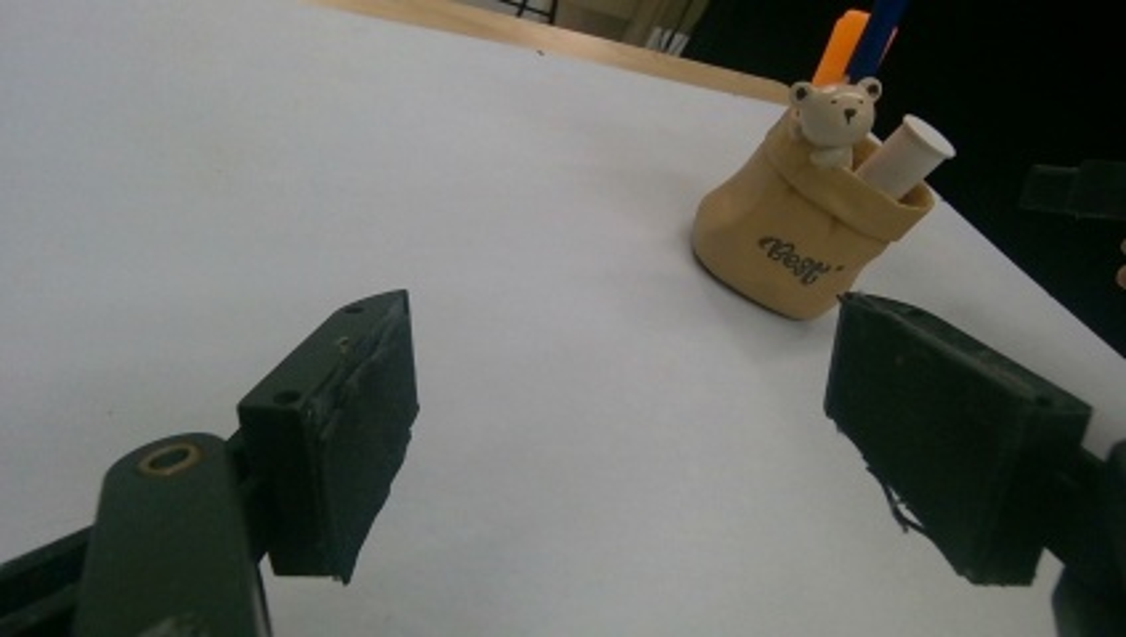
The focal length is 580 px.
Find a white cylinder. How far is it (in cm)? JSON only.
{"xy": [917, 149], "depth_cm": 24.8}
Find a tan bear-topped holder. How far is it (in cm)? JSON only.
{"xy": [795, 224], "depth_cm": 25.5}
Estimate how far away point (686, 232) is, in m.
0.311
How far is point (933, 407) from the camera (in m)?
0.078
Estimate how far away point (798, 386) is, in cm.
25.9
